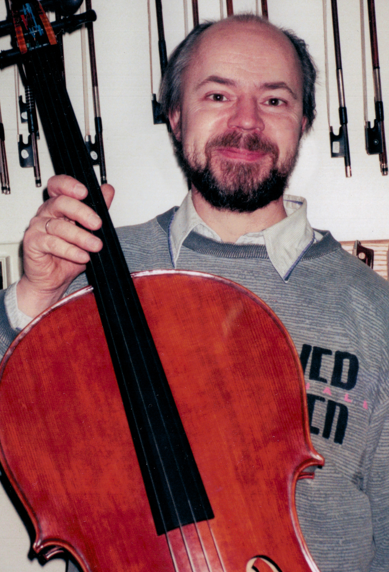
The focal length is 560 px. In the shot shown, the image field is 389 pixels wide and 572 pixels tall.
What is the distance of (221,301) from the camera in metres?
0.81

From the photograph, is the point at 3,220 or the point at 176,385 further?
the point at 3,220

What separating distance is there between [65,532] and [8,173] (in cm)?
101

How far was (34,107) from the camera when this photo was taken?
1.38 m

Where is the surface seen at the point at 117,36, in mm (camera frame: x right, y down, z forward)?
(-198, -636, 1441)

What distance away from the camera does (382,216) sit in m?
1.46

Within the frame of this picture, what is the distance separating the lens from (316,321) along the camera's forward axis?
106 centimetres

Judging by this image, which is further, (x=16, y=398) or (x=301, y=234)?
(x=301, y=234)

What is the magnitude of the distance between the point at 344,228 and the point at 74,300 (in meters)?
0.89

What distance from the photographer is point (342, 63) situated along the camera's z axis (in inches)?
57.5

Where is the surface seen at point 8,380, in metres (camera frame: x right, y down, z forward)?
(-0.25, 0.13, 0.75)

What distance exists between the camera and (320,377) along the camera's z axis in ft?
3.33

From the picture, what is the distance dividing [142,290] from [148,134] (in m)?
0.75

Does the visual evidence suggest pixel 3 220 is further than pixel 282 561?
Yes

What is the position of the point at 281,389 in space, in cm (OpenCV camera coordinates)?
(12, 14, 76)

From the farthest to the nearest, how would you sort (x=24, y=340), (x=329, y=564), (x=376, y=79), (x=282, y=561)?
(x=376, y=79) > (x=329, y=564) > (x=24, y=340) > (x=282, y=561)

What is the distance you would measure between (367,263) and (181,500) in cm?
90

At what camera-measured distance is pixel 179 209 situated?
123 cm

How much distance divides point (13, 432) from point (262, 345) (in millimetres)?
355

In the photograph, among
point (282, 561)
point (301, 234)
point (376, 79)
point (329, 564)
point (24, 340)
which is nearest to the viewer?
point (282, 561)

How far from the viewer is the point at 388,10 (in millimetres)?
1460

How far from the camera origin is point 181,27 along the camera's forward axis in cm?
145

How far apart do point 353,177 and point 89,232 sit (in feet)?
2.88
